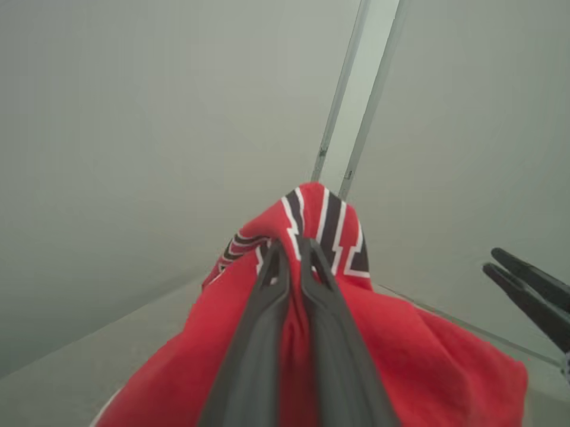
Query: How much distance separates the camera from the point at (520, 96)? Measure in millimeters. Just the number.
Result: 665
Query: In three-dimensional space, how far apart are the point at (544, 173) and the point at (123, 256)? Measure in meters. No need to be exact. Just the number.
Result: 0.98
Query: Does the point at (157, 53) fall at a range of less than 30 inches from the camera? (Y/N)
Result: Y.
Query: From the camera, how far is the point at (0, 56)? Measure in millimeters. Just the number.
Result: 357
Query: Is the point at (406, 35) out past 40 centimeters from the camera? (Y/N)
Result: Y.
